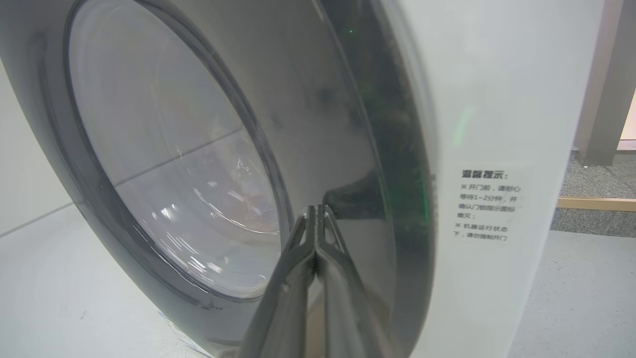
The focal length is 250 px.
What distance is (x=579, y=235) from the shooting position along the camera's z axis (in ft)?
2.22

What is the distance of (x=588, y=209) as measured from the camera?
643 mm

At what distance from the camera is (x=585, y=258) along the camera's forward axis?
0.61 m

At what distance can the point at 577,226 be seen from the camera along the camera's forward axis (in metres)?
0.67

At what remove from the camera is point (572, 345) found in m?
0.46

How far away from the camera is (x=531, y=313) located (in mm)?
530

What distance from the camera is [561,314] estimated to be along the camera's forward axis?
0.51 m

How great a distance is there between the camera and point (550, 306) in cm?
53.3

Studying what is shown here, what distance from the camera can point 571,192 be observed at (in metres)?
0.68
